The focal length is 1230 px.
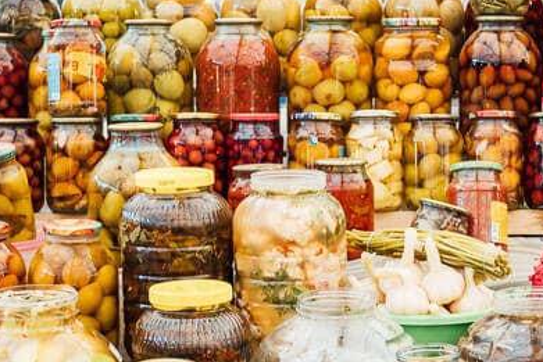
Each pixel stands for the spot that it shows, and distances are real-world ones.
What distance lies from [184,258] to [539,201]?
915 millimetres

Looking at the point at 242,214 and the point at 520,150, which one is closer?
the point at 242,214

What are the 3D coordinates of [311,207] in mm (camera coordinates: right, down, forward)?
(67, 44, 2057)

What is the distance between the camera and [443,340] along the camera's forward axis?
6.63 ft

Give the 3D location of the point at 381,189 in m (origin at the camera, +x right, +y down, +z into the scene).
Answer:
(0.23, 0.02, 2.58)

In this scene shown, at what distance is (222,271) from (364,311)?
37 centimetres

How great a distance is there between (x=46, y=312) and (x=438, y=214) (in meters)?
0.79

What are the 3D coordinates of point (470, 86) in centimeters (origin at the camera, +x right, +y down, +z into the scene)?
(43, -21, 267)

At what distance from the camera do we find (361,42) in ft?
8.75

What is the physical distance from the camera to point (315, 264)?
2057 millimetres

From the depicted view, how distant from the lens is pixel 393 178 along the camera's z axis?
8.46 feet

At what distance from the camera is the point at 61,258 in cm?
209

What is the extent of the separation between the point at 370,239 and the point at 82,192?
2.12 feet

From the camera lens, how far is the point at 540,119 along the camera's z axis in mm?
2593

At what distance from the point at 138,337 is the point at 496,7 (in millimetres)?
1191

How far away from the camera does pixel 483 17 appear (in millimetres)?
2658

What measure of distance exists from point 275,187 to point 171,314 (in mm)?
306

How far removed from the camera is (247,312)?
2100mm

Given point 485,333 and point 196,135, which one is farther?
point 196,135

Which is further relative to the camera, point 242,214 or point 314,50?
point 314,50

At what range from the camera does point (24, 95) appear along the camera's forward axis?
108 inches
